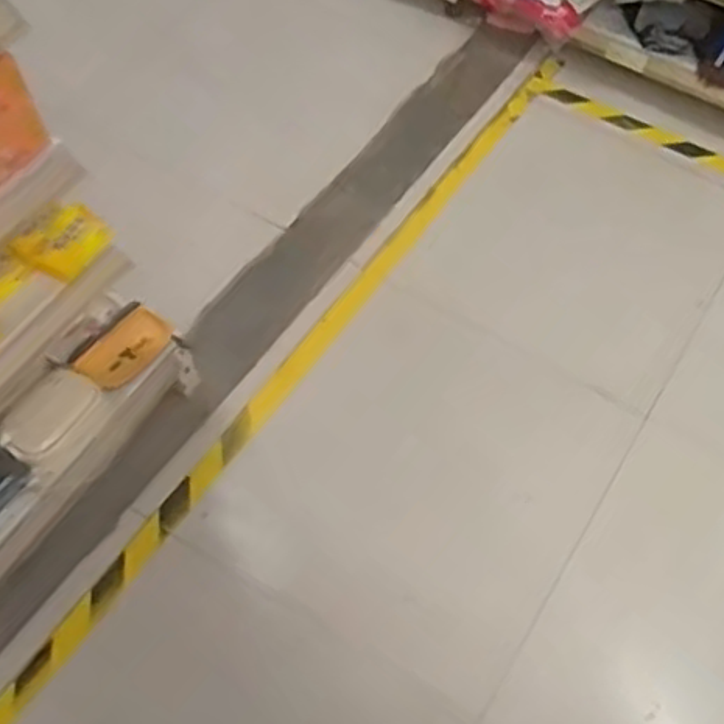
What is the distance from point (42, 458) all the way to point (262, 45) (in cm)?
135.1

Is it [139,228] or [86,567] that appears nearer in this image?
[86,567]

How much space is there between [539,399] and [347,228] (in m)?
0.490

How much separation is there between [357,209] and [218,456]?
55.4 cm

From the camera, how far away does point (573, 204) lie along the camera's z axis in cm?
176.5

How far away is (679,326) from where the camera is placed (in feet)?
5.309

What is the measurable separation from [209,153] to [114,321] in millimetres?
968

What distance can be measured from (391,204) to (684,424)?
687 mm

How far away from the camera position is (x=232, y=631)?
1.427 metres

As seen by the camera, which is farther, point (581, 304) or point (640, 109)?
point (640, 109)

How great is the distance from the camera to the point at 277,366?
161.9 cm

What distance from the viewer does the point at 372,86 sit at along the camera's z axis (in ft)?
7.216

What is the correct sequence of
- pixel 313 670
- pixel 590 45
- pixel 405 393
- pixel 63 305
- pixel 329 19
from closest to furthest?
1. pixel 63 305
2. pixel 313 670
3. pixel 405 393
4. pixel 590 45
5. pixel 329 19

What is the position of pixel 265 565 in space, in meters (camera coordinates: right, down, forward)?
(-0.154, 0.332, 1.539)

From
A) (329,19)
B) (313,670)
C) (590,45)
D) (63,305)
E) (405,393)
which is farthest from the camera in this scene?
(329,19)

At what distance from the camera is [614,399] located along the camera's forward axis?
5.120 feet

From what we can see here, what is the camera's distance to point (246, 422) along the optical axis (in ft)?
5.032

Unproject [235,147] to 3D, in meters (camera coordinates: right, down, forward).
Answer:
(-0.305, -0.530, 2.293)

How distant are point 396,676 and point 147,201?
4.514ft

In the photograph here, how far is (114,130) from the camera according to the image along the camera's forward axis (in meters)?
2.315

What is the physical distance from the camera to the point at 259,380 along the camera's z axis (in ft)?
5.285

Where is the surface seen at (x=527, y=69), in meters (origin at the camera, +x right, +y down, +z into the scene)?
(0.358, -0.636, 1.944)

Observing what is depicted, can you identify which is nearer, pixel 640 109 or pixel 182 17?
pixel 640 109
